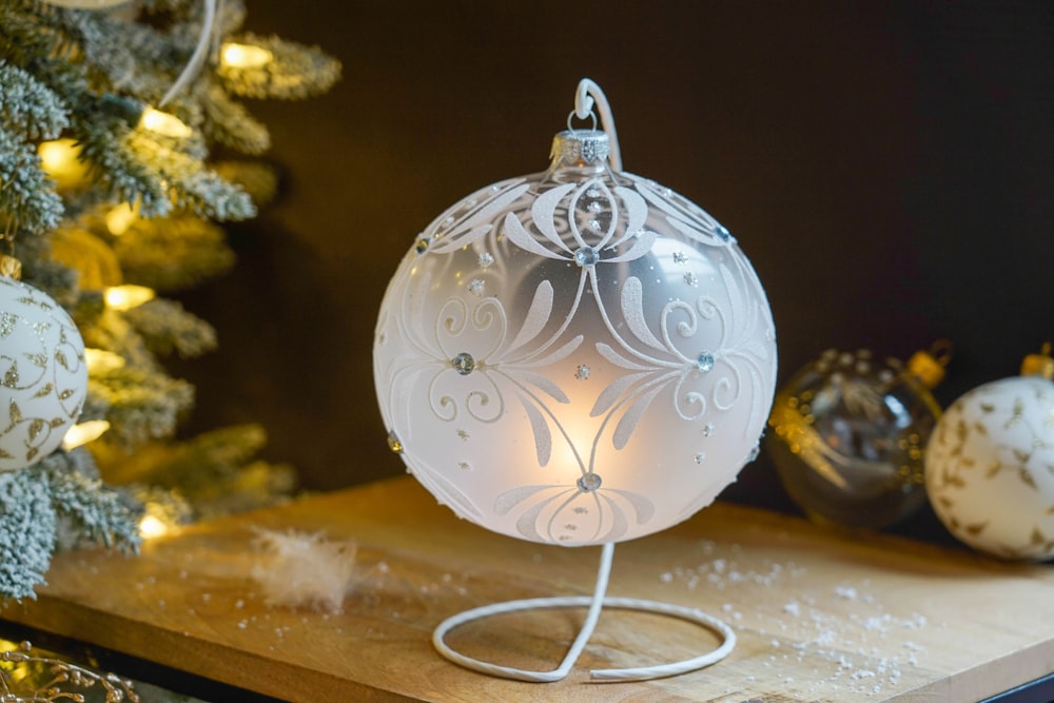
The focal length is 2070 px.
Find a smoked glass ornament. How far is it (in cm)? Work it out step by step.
Location: (856, 435)
Edges: (814, 520), (896, 359)
Apparent size = sqrt((896 - 814)**2 + (520 - 359)**2) = 181 px
True size ~ 6.8 cm
Distance from the camera = focal length * true size / apparent size = 2070 * 6.8 / 181 = 77.8 cm
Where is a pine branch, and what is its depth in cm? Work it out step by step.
Location: (192, 181)
Edges: (131, 138), (247, 218)
Apparent size = sqrt((247 - 131)**2 + (218 - 138)**2) = 141 px
True size ~ 5.0 cm
Distance from the camera = focal length * true size / apparent size = 2070 * 5.0 / 141 = 73.4 cm
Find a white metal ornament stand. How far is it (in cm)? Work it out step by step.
Location: (605, 563)
Edges: (592, 677), (597, 86)
Apparent size = sqrt((597 - 592)**2 + (677 - 86)**2) = 591 px
True size ~ 18.9 cm
Distance from the camera = focal length * true size / apparent size = 2070 * 18.9 / 591 = 66.2 cm
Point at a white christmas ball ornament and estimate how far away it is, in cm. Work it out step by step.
Location: (573, 354)
Edges: (374, 364), (773, 342)
Apparent size = sqrt((773 - 374)**2 + (364 - 342)**2) = 400 px
True size ~ 11.8 cm
Distance from the camera = focal length * true size / apparent size = 2070 * 11.8 / 400 = 61.1 cm
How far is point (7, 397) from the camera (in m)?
0.63
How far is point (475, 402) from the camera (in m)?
0.61
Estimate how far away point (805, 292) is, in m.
0.83
